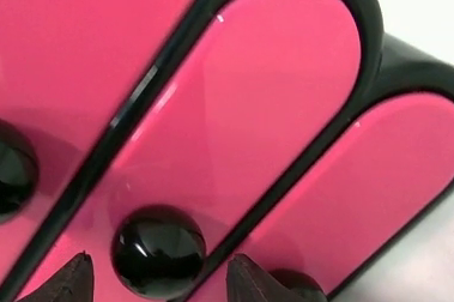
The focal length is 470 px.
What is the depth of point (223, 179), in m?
0.155
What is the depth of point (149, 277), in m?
0.147
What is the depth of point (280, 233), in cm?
17.2
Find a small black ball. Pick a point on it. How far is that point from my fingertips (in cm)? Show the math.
Where the fingertips would meet: at (160, 263), depth ~ 14.9 cm
Small black ball: at (158, 246), depth ~ 14.5 cm
Forward = object depth - fingertip depth = 14.5 - 14.9 = -0.4 cm
Right of the fingertips ~ 0.0 cm
Down from the fingertips ~ -0.6 cm
Total distance = sqrt(forward**2 + right**2 + down**2) = sqrt((-0.4)**2 + 0.0**2 + (-0.6)**2) = 0.7 cm
